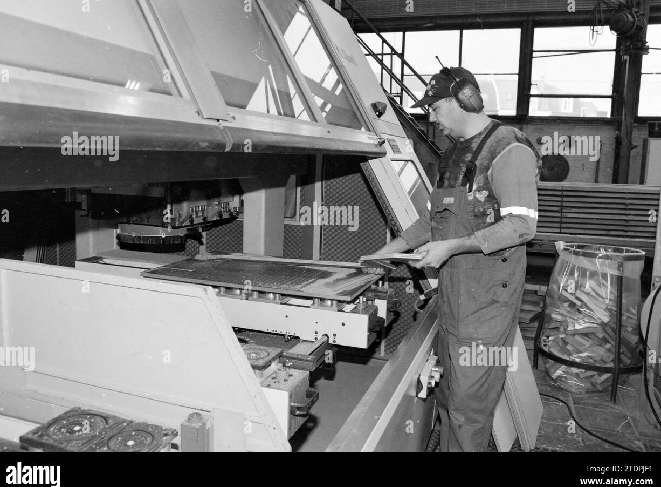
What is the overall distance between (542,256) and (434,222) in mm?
7060

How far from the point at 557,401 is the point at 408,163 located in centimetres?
204

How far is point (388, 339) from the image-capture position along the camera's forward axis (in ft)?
11.9

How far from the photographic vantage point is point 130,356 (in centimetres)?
118

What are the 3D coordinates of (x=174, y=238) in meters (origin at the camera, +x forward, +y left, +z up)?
(2.18, 0.65, 0.02)

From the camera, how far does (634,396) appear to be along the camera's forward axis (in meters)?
3.75

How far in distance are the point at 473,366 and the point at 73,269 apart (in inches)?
59.2

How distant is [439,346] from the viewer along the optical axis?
2.26m

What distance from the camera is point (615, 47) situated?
8695mm

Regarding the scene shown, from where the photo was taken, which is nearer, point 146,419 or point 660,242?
point 146,419

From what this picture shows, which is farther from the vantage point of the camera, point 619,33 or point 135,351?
point 619,33

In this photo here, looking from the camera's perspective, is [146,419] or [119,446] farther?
[146,419]

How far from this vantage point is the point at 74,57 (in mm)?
1126

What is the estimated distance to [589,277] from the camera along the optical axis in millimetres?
3827

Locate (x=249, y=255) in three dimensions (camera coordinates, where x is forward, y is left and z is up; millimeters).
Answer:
(2531, 391, -56)

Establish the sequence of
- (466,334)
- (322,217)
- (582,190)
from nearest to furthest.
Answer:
(466,334) → (322,217) → (582,190)

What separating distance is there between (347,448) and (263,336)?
35.6 inches

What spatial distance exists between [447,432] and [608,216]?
3918 mm

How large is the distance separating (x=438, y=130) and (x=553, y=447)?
7.60m

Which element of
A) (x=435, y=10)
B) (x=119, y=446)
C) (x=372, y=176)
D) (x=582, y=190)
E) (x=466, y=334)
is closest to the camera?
(x=119, y=446)

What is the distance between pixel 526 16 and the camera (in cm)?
910

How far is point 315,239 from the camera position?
11.4 ft

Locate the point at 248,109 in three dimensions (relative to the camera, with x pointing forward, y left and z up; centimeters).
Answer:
(164, 26, 42)
